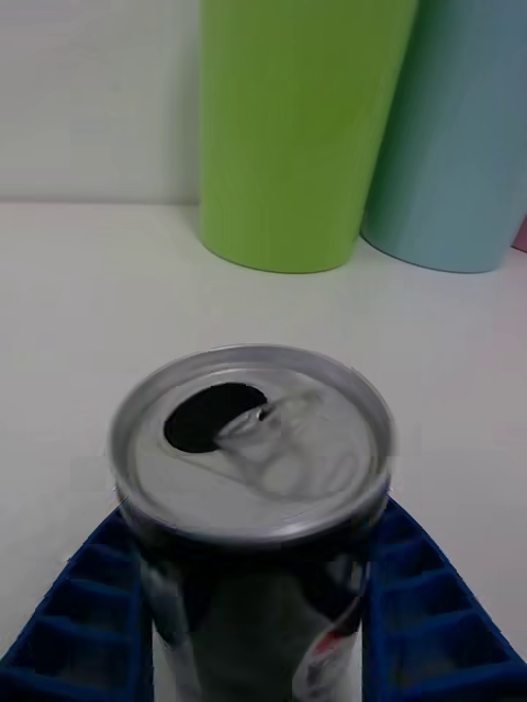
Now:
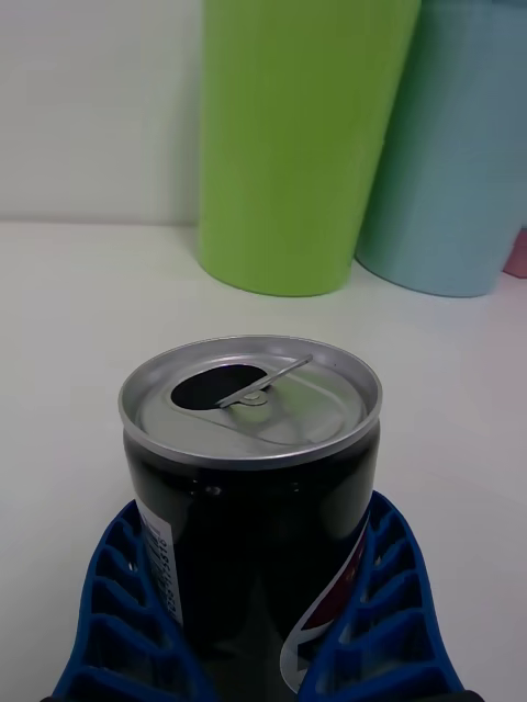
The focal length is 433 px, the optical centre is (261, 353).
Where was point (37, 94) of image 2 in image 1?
[30, 67]
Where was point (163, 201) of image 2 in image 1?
[162, 178]
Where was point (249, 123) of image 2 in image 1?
[250, 91]
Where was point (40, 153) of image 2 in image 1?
[35, 129]
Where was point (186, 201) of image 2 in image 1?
[186, 178]
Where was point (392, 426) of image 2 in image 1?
[400, 402]
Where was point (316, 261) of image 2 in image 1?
[320, 237]
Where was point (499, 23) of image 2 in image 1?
out of view
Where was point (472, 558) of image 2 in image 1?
[483, 534]
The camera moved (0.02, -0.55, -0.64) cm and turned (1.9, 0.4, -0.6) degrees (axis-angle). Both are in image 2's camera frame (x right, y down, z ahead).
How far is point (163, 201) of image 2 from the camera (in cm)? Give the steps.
Same point in image 1: (162, 178)
Lens distortion: small
With the camera's turn undone = (162, 178) rotated by (-1.9, -0.4, 0.6) degrees = (162, 193)
Shift in y = 193 - 201 = -8 px, too small to triangulate
Depth ≈ 47.3 cm
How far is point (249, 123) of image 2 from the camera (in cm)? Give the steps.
Same point in image 1: (250, 91)
Lens distortion: small
With the camera's turn undone = (250, 91) rotated by (-1.9, -0.4, 0.6) degrees = (250, 110)
Shift in y = 110 - 123 = -13 px
Pixels from centre = 110 - 353 = -243 px
Depth = (focal length × move down - pixels from centre × move ahead) / shift = (433 × (-0.55) - (-243) × (-0.64)) / (-13) = (-238.15 - 155.52) / (-13) = -393.67 / (-13) = 30.3 cm
